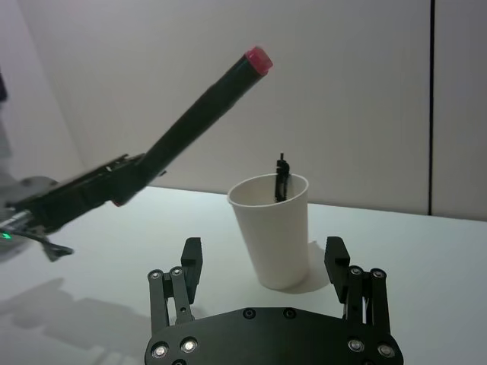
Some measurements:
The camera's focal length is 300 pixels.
Any idea how wide the cup is?
7.2 centimetres.
Say how far the cup at pixel (273, 236) is from the pen at pixel (202, 110).
17.9 centimetres.
Please estimate the real-world length of the cup, taking its longest visible dimension.
13.0 centimetres.
Which one is more in the foreground, the pen or the cup?
The pen.
